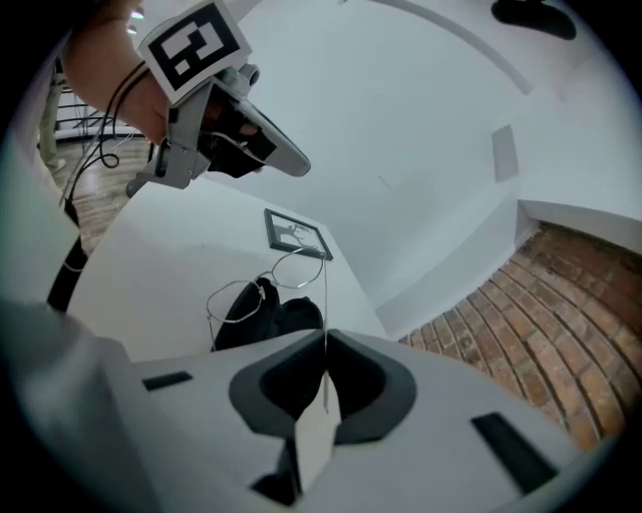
depth of the case located at [285, 320]
Answer in cm.
Depth: 21.8 cm.
Guess how far the spot at [209, 321] is from the lens. Answer in cm.
I'd estimate 15.5 cm.
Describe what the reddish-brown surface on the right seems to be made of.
It seems to be made of bricks.
Do you think the spot at [262, 274] or the lenses located at [298, 270] is closer to the camera?
That's the spot at [262, 274].
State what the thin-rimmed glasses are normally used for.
helping someone see clearly
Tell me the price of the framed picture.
can't tell from the photo
Q: distance between the lenses located at [298, 270] and the case located at [285, 320]? Answer in cm.
Around 13.9 cm, point to point.
